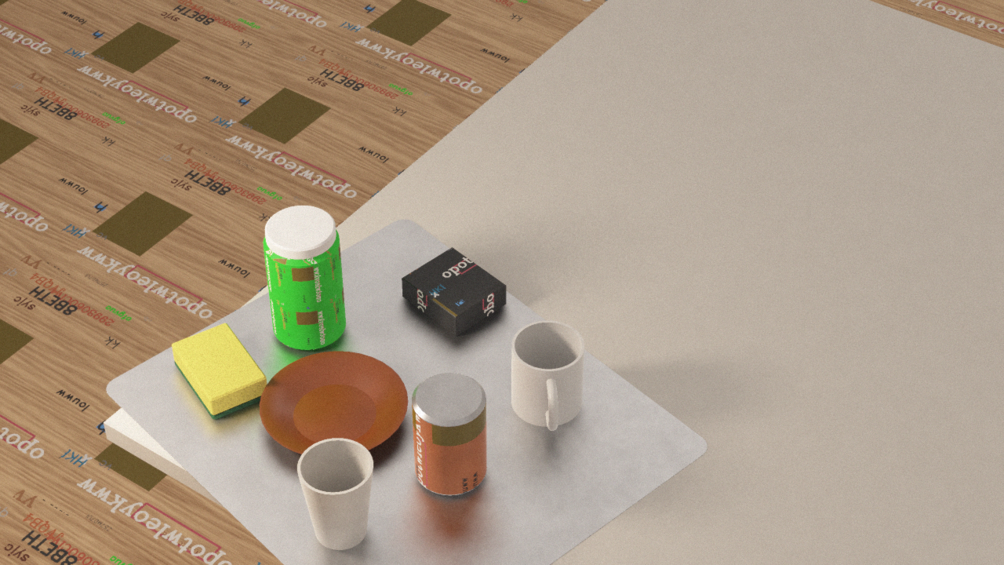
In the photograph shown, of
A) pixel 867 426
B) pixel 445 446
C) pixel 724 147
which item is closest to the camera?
pixel 445 446

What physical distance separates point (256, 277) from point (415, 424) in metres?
1.47

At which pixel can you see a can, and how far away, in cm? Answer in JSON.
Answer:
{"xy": [449, 433], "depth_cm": 181.3}

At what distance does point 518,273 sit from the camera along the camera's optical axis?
213.1 centimetres

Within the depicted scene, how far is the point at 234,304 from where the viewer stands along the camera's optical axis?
10.507 feet

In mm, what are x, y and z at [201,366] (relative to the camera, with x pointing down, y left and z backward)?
(89, 321, -1974)

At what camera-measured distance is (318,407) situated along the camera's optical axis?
1966 millimetres

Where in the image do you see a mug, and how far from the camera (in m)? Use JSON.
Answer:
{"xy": [547, 387], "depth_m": 1.897}

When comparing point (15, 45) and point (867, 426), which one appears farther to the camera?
point (15, 45)

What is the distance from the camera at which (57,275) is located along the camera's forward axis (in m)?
3.26

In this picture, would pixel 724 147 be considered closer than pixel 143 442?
No

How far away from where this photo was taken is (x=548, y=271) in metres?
2.13

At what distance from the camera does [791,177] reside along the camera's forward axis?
7.418ft

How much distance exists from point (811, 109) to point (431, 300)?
61.6 cm

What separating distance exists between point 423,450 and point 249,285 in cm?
144.9

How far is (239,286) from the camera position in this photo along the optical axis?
3237 millimetres

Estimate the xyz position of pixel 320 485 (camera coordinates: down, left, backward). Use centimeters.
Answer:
(20.1, 18.0, -183.1)

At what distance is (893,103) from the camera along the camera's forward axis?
7.784 ft

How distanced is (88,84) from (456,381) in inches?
80.79
